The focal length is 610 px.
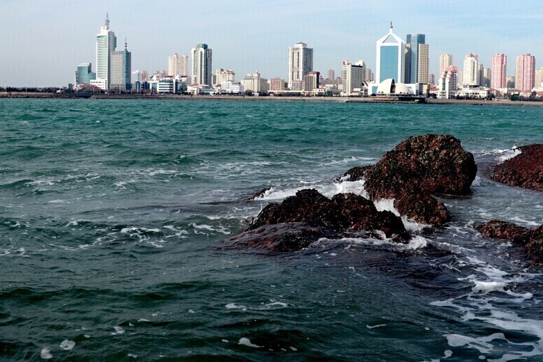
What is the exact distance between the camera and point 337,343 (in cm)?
633

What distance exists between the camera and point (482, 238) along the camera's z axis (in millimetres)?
10486

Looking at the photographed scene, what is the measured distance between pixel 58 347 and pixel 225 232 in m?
5.50

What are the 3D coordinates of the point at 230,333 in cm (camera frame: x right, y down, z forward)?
(-44, 163, 667)

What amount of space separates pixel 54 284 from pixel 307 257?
3592mm

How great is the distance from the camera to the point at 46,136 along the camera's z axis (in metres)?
35.6

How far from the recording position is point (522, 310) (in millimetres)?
7062

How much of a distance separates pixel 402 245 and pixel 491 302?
8.82 ft

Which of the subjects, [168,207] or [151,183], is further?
[151,183]

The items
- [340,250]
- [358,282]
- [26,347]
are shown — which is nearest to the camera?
[26,347]

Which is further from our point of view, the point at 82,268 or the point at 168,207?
the point at 168,207

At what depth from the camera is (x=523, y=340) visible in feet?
20.5

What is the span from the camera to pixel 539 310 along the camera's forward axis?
23.0 feet

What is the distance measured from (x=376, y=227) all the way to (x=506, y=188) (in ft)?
23.7

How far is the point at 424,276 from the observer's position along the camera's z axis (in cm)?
843

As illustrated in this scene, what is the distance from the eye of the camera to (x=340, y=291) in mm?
7874

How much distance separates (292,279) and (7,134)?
31895 millimetres

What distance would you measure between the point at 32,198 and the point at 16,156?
10.1m

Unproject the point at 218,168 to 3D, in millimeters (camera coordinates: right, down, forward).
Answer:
(-1870, -446, 22109)

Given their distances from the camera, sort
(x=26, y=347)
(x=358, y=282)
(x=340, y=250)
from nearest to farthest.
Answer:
(x=26, y=347) < (x=358, y=282) < (x=340, y=250)

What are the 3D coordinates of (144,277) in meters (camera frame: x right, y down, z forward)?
(-1.79, 1.36, 8.89)

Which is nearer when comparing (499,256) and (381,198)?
(499,256)

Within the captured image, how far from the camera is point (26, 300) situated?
8008mm
